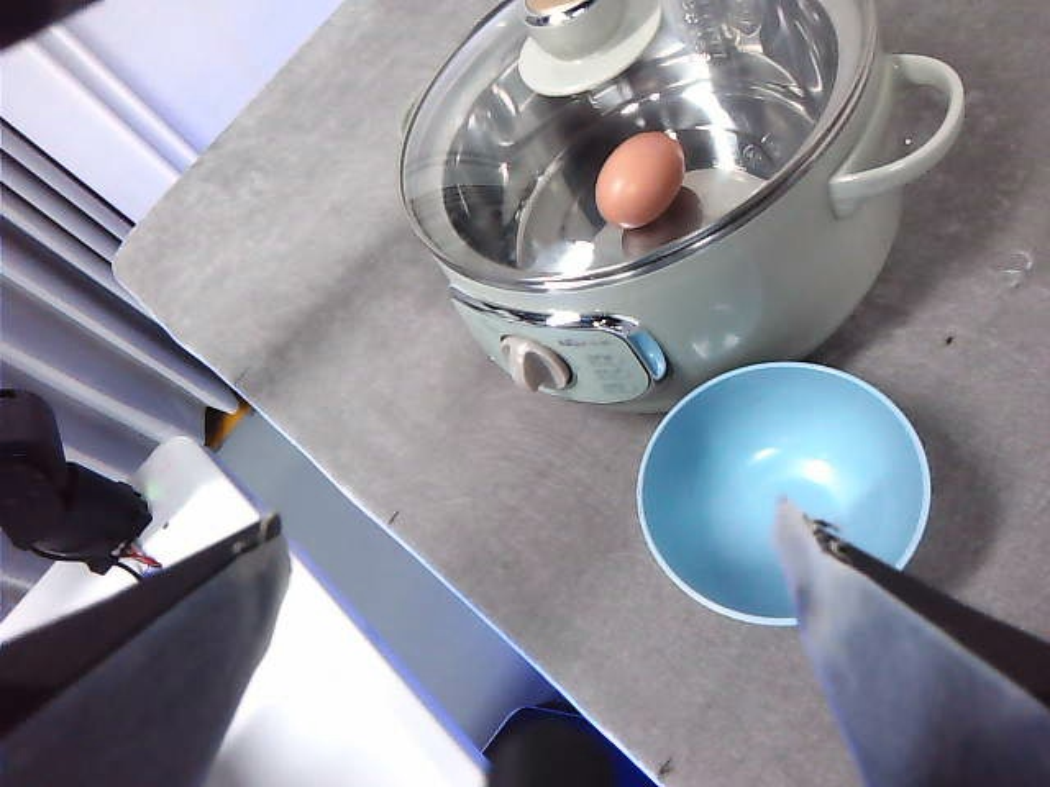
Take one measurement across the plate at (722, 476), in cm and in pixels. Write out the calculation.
True span ≈ 12.1 cm
Edge pixels: (654, 554), (907, 420)
Apparent span = √((907 − 654)² + (554 − 420)²) = 286 px
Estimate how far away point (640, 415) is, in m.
0.428
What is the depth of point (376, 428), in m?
0.509
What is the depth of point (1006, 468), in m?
0.336
